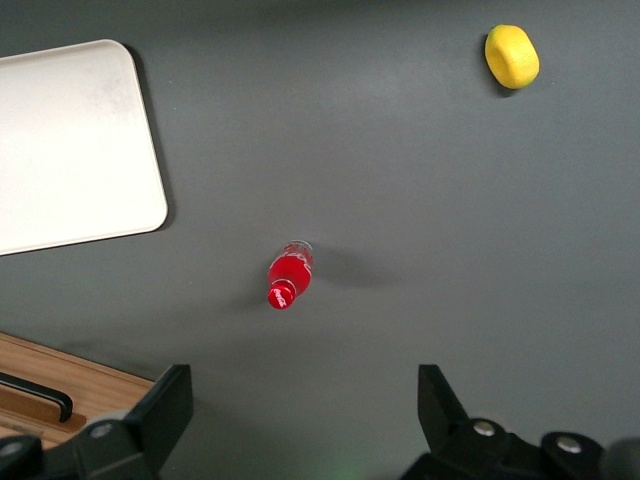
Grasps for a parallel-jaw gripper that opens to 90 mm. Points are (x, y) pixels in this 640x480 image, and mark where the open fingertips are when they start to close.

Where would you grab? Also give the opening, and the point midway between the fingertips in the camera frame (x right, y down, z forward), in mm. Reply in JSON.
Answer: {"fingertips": [[264, 312], [315, 277]], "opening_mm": 71, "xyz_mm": [-40, 61, 434]}

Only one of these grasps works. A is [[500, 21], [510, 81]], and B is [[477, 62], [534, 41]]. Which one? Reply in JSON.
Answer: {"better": "B", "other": "finger_hits_object"}

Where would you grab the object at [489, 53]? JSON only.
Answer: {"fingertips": [[509, 23], [511, 92]]}

